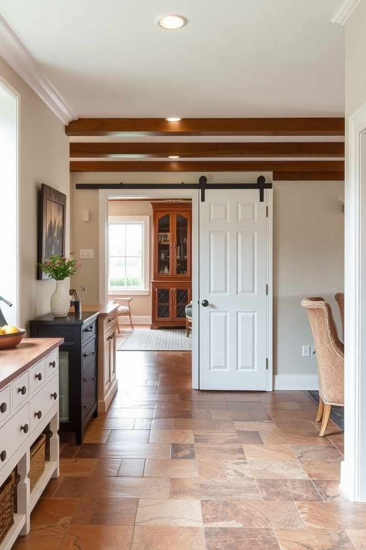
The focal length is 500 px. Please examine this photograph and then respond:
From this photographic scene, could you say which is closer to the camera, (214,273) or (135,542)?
(135,542)

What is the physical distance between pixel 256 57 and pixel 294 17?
50 centimetres

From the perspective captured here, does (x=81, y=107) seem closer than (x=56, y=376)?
No

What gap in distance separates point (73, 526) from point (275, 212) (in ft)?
13.6

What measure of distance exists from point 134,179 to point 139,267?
5060 millimetres

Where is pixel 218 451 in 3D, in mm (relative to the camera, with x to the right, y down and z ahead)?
(250, 1253, 3545)

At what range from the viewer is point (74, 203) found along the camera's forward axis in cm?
624

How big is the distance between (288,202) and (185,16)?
11.0 feet

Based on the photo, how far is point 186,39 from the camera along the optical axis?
2.92 metres

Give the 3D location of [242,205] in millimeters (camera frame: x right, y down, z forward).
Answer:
(634, -746, 5503)

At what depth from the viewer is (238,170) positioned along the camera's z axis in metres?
5.66

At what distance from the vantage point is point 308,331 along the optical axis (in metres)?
5.72

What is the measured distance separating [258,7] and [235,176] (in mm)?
3145

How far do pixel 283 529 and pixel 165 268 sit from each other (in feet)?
25.5

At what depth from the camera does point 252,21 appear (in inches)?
106

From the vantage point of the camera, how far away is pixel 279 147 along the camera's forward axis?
16.5 feet

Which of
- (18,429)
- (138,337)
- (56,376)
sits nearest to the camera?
(18,429)

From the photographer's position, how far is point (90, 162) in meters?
5.89

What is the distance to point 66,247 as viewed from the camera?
4601 mm

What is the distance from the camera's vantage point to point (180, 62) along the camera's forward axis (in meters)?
3.24

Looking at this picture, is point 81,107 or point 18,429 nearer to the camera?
point 18,429

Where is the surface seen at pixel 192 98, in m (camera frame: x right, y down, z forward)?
(0.07, -1.34, 3.92)

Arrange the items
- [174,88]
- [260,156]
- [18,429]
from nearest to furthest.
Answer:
[18,429] → [174,88] → [260,156]
